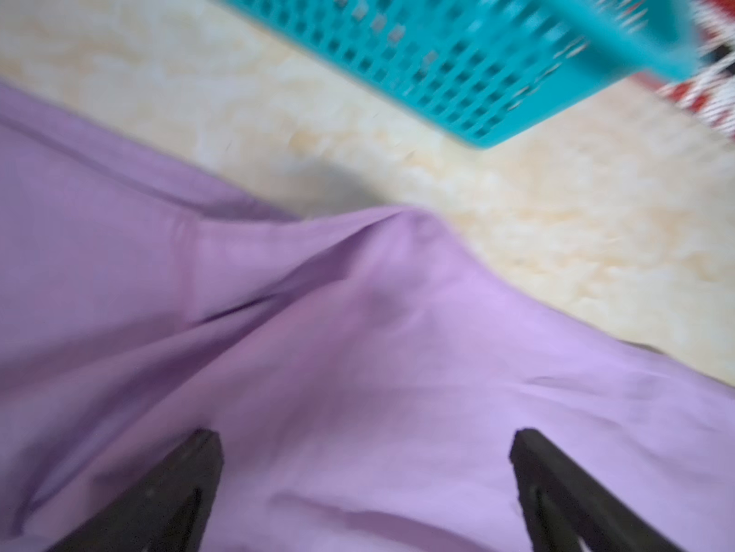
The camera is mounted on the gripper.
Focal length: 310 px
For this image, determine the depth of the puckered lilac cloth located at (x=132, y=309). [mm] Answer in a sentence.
As far as I can tell, the puckered lilac cloth located at (x=132, y=309) is 128mm from the camera.
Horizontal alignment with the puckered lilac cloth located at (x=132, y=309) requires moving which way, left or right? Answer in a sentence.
With respect to the fingers, the puckered lilac cloth located at (x=132, y=309) is located on the left.
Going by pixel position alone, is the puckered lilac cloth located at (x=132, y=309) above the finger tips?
Yes.
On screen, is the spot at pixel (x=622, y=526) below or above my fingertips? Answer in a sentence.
The spot at pixel (x=622, y=526) appears below the fingertips in the frame.
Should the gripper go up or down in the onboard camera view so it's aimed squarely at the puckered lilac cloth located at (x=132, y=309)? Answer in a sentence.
To aim directly at the puckered lilac cloth located at (x=132, y=309), the end effector must shift, in its own camera frame, up.
